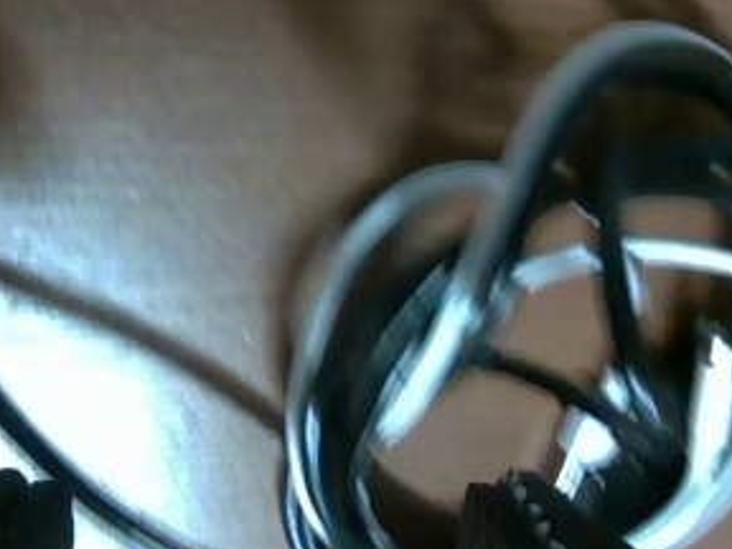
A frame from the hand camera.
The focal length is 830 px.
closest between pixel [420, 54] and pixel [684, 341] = pixel [420, 54]
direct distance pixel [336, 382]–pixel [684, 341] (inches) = 3.3
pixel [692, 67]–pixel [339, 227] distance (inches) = 2.8
